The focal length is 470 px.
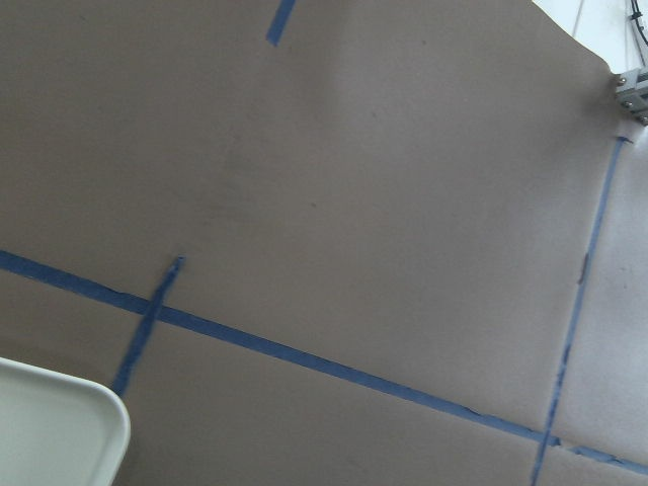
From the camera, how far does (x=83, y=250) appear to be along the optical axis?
0.285 meters

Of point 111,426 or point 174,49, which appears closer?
point 111,426

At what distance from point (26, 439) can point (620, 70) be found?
2.150 ft

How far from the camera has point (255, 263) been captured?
334mm

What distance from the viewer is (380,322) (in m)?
0.381

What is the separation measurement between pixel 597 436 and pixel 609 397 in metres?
0.044

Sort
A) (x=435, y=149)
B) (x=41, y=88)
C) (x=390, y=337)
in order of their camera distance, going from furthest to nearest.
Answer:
(x=435, y=149) > (x=390, y=337) > (x=41, y=88)

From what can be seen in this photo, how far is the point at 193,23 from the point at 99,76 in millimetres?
73

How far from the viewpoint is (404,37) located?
0.397 meters

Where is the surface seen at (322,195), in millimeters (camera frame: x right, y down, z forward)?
(-2, -38, 360)

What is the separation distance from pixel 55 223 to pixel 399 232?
0.816 ft

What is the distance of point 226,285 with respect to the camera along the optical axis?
1.065 feet

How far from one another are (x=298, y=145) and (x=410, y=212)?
113 mm

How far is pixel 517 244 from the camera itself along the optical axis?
45.4 cm

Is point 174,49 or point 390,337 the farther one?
point 390,337

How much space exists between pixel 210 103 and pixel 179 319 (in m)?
0.147

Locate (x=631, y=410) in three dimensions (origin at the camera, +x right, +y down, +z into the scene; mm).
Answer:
(349, 188, 533)

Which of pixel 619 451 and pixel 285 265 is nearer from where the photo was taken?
pixel 285 265

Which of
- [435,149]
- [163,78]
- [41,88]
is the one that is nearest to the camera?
[41,88]

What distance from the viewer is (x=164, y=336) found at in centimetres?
30.5

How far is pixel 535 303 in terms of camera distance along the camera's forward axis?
1.522ft

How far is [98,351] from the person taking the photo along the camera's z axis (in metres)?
0.288

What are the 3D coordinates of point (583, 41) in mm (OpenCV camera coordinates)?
(282, -223, 510)
